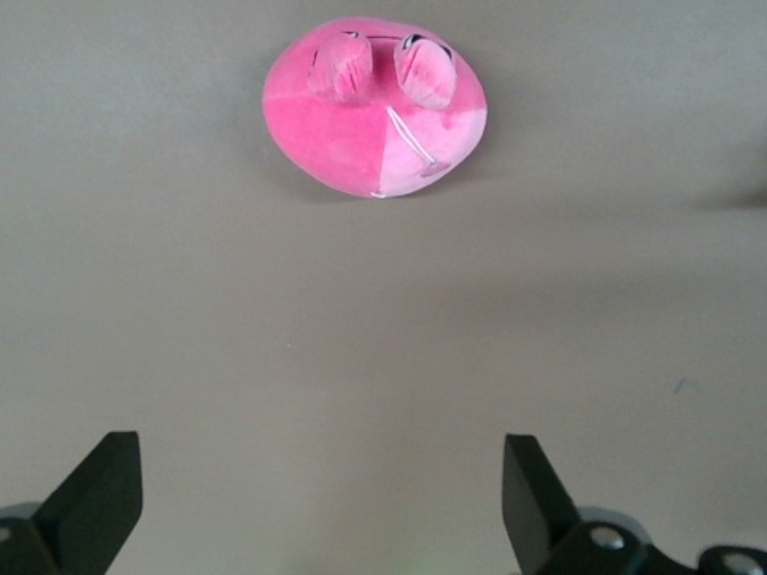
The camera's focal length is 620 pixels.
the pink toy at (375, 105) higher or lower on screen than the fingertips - Higher
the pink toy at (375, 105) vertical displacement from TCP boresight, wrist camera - 13.5 centimeters up
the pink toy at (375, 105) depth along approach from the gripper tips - 30.5 centimeters
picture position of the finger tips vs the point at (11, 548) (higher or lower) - Higher
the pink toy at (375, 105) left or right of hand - Right
